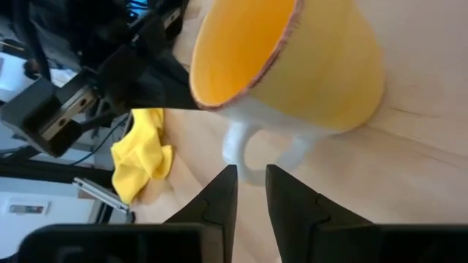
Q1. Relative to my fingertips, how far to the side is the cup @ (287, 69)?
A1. 10 millimeters right

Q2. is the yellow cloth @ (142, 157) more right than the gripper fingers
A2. No

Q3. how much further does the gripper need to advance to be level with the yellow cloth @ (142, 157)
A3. 260 millimeters

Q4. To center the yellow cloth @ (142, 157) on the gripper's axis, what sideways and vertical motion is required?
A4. 162 millimeters left and 121 millimeters down

